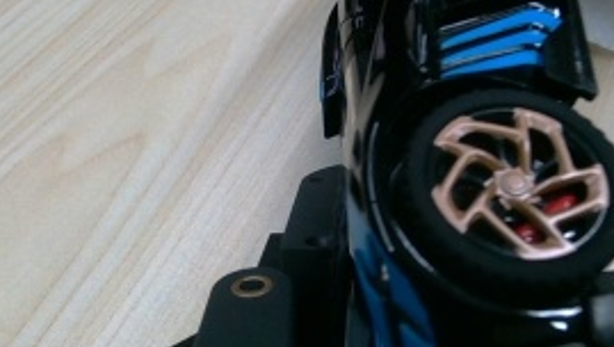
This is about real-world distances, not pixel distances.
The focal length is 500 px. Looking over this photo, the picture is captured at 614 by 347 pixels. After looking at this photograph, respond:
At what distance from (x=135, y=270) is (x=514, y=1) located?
0.328 ft

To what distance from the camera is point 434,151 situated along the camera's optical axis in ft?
0.22

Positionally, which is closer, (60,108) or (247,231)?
(247,231)

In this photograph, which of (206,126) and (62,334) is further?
(206,126)

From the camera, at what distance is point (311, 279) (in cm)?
7.6

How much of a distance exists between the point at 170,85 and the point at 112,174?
0.03 metres

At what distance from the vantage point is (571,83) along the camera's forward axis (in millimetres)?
70

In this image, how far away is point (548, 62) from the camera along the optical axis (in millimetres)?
70

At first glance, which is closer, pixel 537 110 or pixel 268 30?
pixel 537 110

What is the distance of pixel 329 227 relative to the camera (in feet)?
0.27

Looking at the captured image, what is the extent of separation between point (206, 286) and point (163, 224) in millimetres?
21

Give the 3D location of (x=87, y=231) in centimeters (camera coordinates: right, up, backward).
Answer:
(-5.4, -1.4, -13.0)

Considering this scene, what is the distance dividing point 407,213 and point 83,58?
138mm

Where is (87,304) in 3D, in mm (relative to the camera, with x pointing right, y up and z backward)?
(-49, -30, -120)

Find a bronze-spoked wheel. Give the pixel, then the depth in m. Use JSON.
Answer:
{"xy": [519, 183], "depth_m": 0.063}

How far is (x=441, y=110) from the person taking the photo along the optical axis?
2.70 inches

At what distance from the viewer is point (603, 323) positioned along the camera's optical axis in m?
0.06

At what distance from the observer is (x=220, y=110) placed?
5.69 inches
